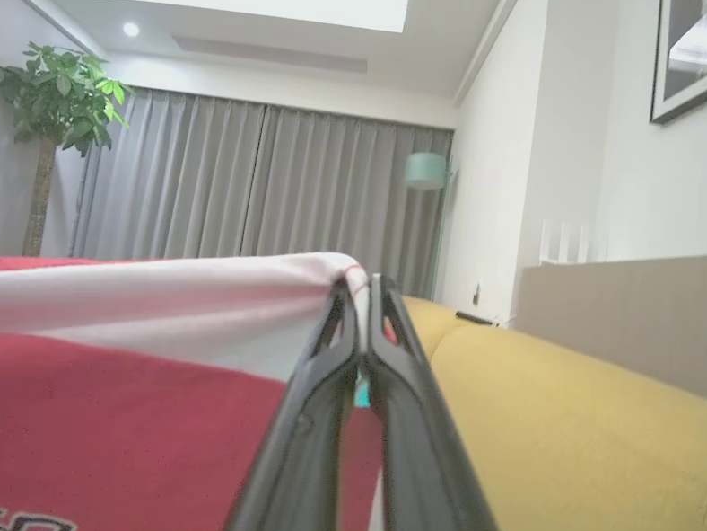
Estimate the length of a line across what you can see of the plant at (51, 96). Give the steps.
Real size ≈ 58.9 cm
Opposite edges: (43, 138), (61, 50)
Apparent size = √((61 - 43)² + (138 - 50)²) = 90 px
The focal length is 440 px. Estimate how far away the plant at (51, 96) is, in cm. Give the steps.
Distance from the camera = focal length × real size / apparent size = 440 × 58.9 / 90 = 288.0 cm
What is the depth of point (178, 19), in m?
3.115
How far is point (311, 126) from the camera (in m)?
3.675
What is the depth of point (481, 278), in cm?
210.4
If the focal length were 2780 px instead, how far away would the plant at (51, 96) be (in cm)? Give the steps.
Distance from the camera = focal length × real size / apparent size = 2780 × 58.9 / 90 = 1819.4 cm
